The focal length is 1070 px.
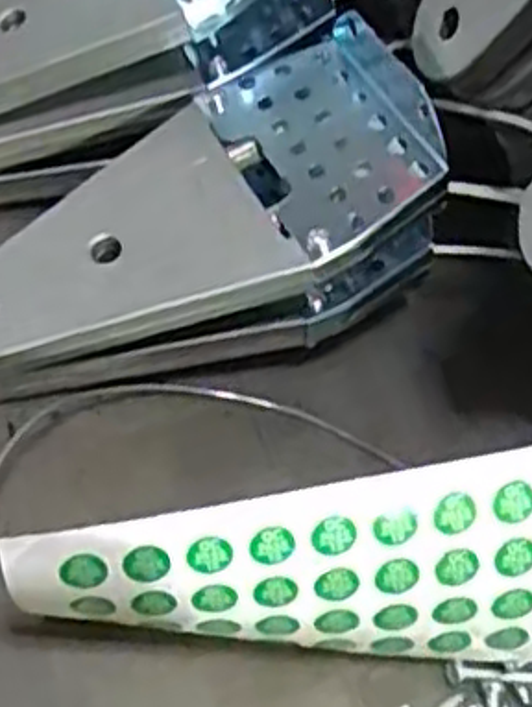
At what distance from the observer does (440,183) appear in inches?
11.12

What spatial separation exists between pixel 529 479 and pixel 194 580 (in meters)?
0.073

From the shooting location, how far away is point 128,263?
0.282m

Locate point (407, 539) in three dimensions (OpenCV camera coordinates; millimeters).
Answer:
(29, 39, 227)

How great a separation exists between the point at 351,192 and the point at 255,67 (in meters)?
0.056

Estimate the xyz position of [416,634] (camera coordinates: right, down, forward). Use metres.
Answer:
(0.034, 0.063, 0.243)

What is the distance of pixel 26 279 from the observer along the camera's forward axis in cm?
28.3

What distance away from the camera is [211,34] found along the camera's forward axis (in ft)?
1.002

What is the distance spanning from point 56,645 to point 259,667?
4.9cm

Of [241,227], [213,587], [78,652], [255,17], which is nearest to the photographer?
[213,587]

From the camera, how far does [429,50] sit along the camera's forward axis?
0.291m

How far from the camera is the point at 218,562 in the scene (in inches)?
8.69

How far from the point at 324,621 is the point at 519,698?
0.177ft

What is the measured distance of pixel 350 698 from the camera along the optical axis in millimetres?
254

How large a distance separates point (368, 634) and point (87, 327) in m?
0.103

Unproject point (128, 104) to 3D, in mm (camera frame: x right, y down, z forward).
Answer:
(-41, -74, 319)

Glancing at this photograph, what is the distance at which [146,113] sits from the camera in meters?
0.318

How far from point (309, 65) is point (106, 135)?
0.065m

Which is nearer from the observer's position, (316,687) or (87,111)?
(316,687)

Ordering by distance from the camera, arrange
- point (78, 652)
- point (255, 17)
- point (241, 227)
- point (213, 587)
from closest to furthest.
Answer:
point (213, 587), point (78, 652), point (241, 227), point (255, 17)

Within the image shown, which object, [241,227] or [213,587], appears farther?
[241,227]

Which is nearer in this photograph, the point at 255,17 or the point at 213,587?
the point at 213,587

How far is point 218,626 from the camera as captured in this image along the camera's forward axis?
23.7 cm
